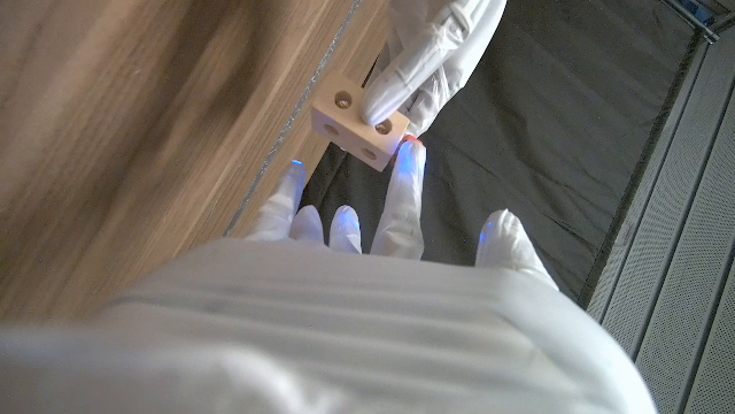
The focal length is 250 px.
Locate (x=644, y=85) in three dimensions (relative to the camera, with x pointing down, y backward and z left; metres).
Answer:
(-0.366, -0.781, -0.835)

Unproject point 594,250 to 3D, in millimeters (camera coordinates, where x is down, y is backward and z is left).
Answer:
(91, -722, -629)

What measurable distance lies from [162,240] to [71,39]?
18.4 cm

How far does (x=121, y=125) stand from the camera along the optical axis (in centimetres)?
17.4

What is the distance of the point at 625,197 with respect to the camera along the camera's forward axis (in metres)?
0.74

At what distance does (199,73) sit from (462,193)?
61.8cm

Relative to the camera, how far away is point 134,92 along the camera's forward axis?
0.562ft

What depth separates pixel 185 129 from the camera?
8.84 inches

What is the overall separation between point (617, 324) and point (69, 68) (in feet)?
6.07

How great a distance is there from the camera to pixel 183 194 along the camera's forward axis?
0.26 meters

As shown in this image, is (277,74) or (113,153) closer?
(113,153)

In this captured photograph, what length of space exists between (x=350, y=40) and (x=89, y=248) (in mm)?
458

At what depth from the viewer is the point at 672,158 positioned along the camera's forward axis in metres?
1.43

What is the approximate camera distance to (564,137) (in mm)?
739

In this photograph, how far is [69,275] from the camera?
19.1 cm

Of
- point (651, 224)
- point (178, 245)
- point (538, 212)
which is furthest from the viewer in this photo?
point (651, 224)

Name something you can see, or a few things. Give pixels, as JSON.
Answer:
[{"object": "small red-headed screw", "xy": [409, 138]}]

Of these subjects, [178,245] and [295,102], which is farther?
[295,102]
